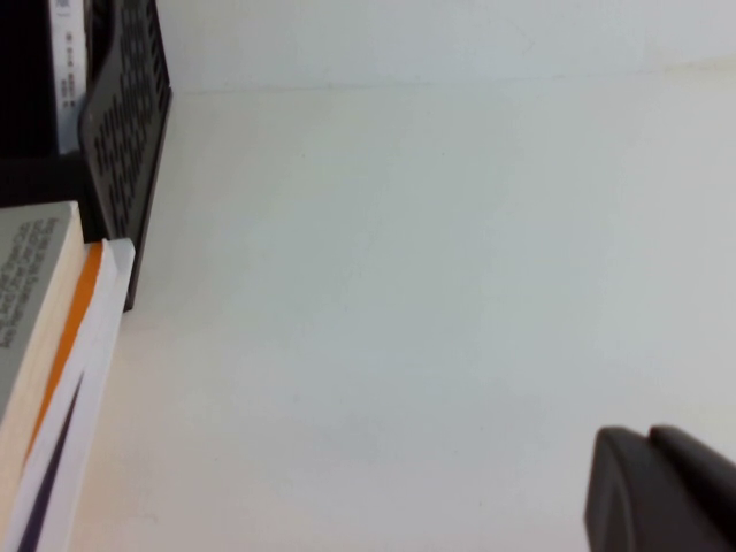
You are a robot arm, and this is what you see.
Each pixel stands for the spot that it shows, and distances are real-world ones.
Question: Find the distance between the spot at (362, 439) and the spot at (303, 169). Tell me briefly.
Answer: Looks like 0.23 metres.

Question: What's the distance to the spot at (284, 305) from the camera position? Answer in a sentence.
Answer: It's 0.37 metres away.

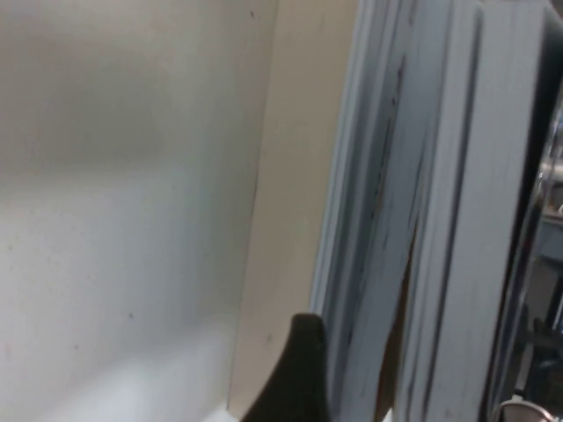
Question: Find the distance between the spot at (133, 276) and the spot at (46, 258). Tell me briefly.
Answer: Looks like 0.03 metres.

Question: What's the distance to the spot at (46, 258) from the camera position? Answer in a sentence.
Answer: It's 0.12 metres away.

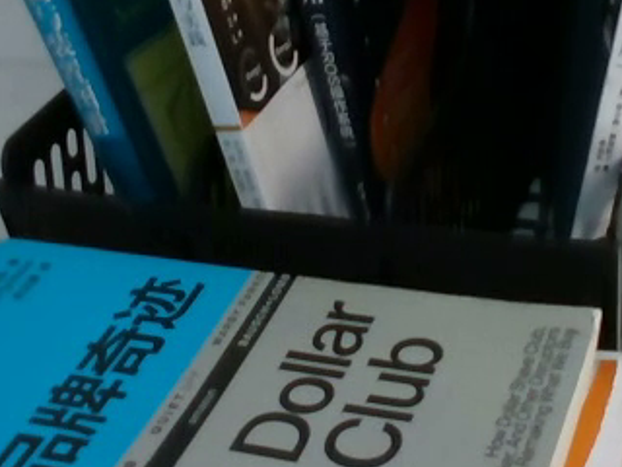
Question: Find the distance between the spot at (26, 32) and the spot at (257, 205). Tell me briefly.
Answer: Looks like 0.35 metres.

Question: What's the distance to the spot at (257, 205) from the camera position? Answer in a sentence.
Answer: It's 0.47 metres away.

